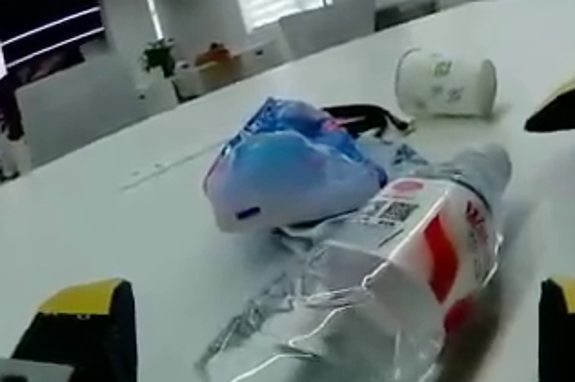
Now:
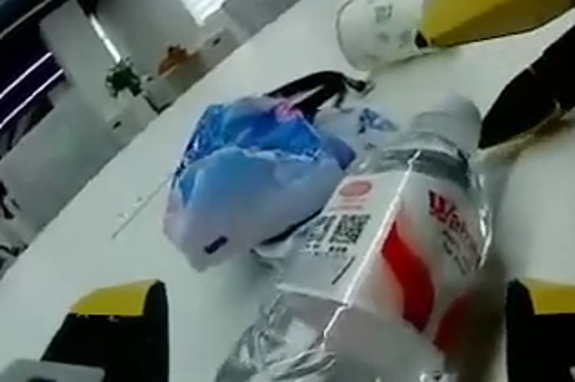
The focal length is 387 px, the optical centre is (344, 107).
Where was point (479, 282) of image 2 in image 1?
[481, 294]
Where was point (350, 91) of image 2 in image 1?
[391, 128]
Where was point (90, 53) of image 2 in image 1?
[136, 22]
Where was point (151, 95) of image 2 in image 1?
[180, 83]
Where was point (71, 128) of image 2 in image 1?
[95, 85]
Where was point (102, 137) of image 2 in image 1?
[125, 102]
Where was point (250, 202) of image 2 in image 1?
[293, 184]
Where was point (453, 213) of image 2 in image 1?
[481, 224]
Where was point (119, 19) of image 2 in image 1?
out of view
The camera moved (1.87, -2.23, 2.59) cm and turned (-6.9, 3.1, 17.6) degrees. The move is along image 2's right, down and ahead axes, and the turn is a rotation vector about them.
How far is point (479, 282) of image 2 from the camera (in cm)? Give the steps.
Same point in image 1: (481, 294)
Lens distortion: too large to triangulate
Depth by eye ≈ 13.3 cm
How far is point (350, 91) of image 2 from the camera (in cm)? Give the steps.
Same point in image 1: (391, 128)
Lens distortion: small
Without the rotation = (391, 128) rotated by (6.9, -3.1, -17.6) degrees = (367, 70)
Shift in y = 70 − 91 = -21 px
Pixels from centre = 70 − 107 = -37 px
Depth = (focal length × move down − pixels from centre × move ahead) ÷ shift = (387 × (-2.23) − (-37) × 2.59) ÷ (-21) = (-863.01 − (-95.83)) ÷ (-21) = -767.18 ÷ (-21) = 36.5 cm
